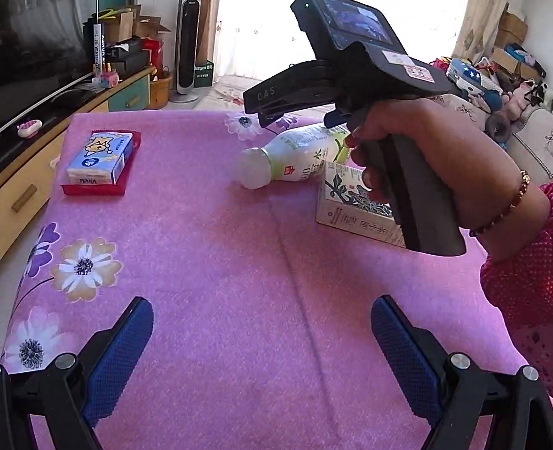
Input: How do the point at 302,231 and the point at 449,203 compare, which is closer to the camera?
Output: point at 449,203
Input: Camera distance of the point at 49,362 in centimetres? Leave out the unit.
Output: 13.6
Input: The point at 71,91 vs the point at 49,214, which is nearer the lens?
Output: point at 49,214
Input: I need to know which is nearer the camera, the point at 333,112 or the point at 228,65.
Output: point at 333,112
